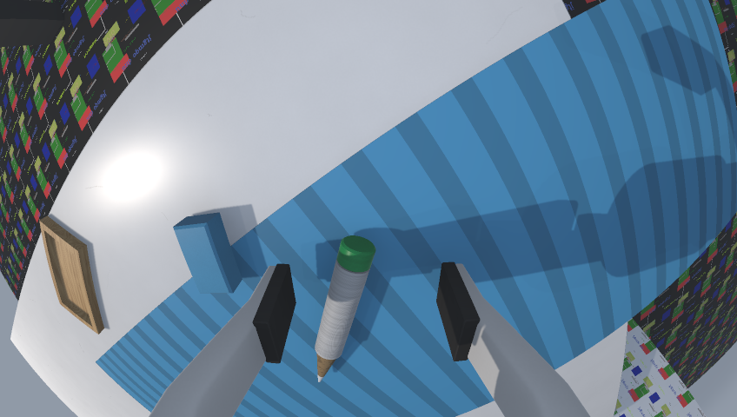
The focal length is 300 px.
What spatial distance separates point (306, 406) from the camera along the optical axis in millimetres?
208

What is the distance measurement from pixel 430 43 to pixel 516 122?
0.05 metres

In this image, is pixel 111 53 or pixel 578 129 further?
pixel 111 53

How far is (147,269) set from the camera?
0.17m

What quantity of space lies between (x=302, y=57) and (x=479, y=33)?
79mm

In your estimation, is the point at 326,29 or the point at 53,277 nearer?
the point at 326,29

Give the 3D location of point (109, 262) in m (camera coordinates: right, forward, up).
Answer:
(-0.198, 0.169, -0.041)

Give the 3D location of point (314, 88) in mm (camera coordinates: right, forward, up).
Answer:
(-24, 125, 53)

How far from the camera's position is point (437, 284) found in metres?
0.16

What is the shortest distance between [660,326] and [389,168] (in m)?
2.58

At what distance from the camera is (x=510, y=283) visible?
0.511ft

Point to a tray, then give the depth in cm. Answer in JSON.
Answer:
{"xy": [69, 274], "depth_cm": 17.7}

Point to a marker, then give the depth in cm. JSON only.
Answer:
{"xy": [342, 299], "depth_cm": 14.2}

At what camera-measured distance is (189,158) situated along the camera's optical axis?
0.453 ft

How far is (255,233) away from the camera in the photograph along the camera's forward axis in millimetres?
151

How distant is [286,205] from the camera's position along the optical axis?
14.4cm

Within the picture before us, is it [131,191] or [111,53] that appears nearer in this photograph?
[131,191]

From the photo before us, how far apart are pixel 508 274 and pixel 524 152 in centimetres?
6.8

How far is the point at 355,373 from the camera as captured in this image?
0.19 meters

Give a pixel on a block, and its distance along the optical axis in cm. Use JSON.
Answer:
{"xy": [209, 253], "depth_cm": 13.8}
